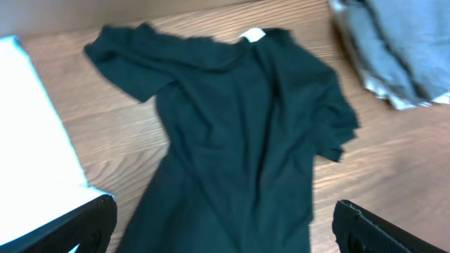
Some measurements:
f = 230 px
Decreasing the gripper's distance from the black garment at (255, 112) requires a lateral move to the right.
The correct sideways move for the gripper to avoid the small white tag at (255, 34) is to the left.
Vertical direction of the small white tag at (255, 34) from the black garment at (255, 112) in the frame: up
